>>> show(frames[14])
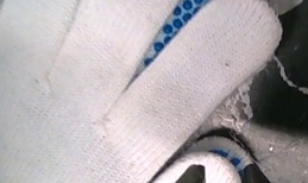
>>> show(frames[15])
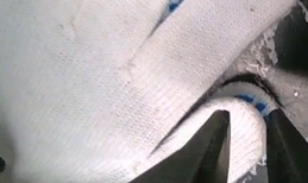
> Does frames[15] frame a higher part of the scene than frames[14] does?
no
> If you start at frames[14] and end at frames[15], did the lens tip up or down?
down
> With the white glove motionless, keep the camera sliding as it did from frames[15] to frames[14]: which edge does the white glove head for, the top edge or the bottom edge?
the bottom edge
